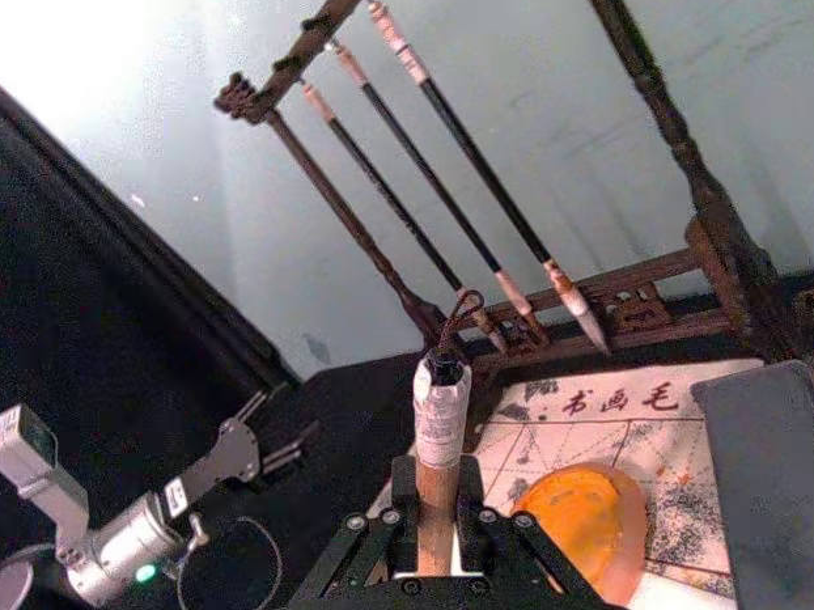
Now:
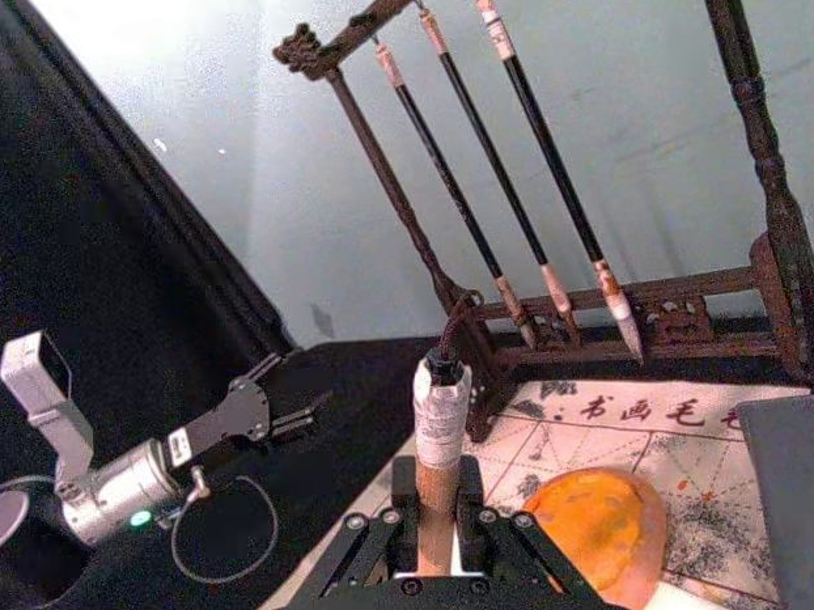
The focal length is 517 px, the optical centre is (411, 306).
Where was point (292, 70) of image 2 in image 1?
[234, 117]
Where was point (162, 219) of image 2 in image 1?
[149, 271]
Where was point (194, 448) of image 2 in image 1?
[189, 496]
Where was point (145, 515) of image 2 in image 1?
[150, 568]
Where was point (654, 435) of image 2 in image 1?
[632, 423]
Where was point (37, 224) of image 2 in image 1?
[27, 294]
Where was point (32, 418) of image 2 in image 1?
[21, 490]
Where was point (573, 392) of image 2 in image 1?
[555, 389]
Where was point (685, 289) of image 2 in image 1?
[635, 277]
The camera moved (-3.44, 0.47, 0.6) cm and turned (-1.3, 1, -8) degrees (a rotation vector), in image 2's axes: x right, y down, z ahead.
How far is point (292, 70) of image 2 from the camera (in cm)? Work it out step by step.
Same point in image 1: (234, 117)
Lens distortion: small
Without the rotation = (234, 117) rotated by (1.3, -1, 8) degrees = (252, 79)
Shift in x = 252 − 292 = -40 px
Pixels from centre = 252 − 411 = -159 px
Depth = (focal length × move right − pixels from centre × move ahead) / shift = (517 × (-3.44) − (-159) × 0.6) / (-40) = (-1778.48 − (-95.4)) / (-40) = -1683.08 / (-40) = 42.1 cm
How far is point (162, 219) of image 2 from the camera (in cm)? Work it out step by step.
Same point in image 1: (149, 271)
Lens distortion: small
Without the rotation = (149, 271) rotated by (1.3, -1, 8) degrees = (145, 222)
Shift in x = 145 − 162 = -17 px
Pixels from centre = 145 − 411 = -266 px
Depth = (focal length × move right − pixels from centre × move ahead) / shift = (517 × (-3.44) − (-266) × 0.6) / (-17) = (-1778.48 − (-159.6)) / (-17) = -1618.88 / (-17) = 95.2 cm
